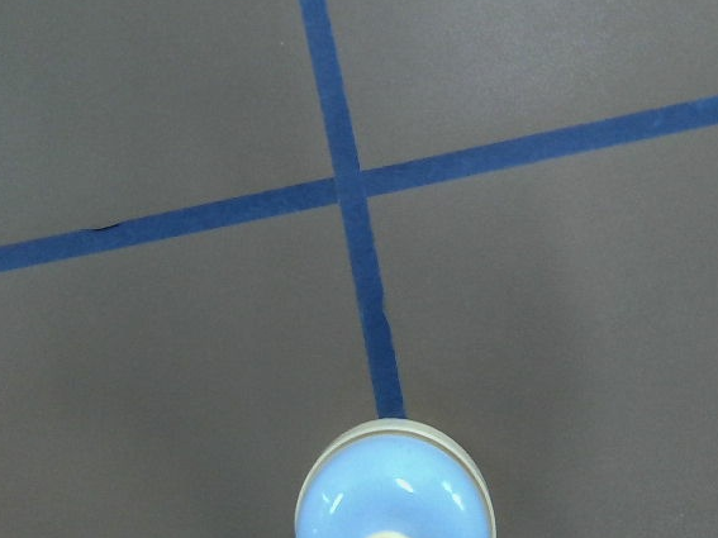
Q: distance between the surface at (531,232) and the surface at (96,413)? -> Around 17.5 centimetres.
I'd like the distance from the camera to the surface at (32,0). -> Somewhere near 23.8 centimetres.
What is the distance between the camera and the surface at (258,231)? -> I'd say 22.0 centimetres.
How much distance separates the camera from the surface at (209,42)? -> The surface at (209,42) sits about 22.8 centimetres away.
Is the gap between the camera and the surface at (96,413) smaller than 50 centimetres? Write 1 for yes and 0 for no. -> 1
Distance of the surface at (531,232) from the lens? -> 20.9 centimetres from the camera.
